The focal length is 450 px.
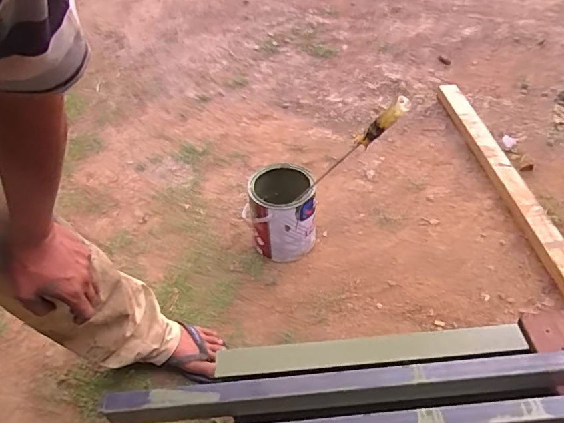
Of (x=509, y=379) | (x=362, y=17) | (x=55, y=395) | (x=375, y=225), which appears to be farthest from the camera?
(x=362, y=17)

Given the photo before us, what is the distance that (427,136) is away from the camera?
147.5cm

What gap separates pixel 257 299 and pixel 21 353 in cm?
57.3

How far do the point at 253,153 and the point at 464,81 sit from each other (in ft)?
2.769

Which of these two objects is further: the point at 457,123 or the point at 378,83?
the point at 378,83

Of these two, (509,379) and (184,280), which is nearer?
(509,379)

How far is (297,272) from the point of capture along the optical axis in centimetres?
114.5

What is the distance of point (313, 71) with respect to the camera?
5.951ft

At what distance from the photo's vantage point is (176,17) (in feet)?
7.579

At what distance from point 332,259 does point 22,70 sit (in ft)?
3.078

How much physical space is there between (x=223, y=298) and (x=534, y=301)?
718mm

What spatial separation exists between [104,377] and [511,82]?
162.2 centimetres

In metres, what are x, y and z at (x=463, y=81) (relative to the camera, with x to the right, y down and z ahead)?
(0.673, -0.481, 1.675)

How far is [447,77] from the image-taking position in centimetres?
172.0

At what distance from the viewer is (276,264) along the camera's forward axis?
1.156 metres

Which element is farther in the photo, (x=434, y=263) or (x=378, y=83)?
(x=378, y=83)

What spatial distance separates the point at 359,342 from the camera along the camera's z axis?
818 mm

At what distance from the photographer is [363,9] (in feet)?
7.050

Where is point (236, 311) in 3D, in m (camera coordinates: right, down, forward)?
(-0.109, 0.240, 1.085)

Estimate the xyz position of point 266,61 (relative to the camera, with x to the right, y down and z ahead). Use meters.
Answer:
(-0.065, -0.634, 1.912)

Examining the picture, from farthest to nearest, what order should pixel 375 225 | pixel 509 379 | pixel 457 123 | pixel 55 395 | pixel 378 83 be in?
pixel 378 83, pixel 457 123, pixel 375 225, pixel 55 395, pixel 509 379

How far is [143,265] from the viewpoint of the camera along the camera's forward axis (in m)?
1.207

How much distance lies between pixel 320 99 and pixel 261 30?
2.271 feet
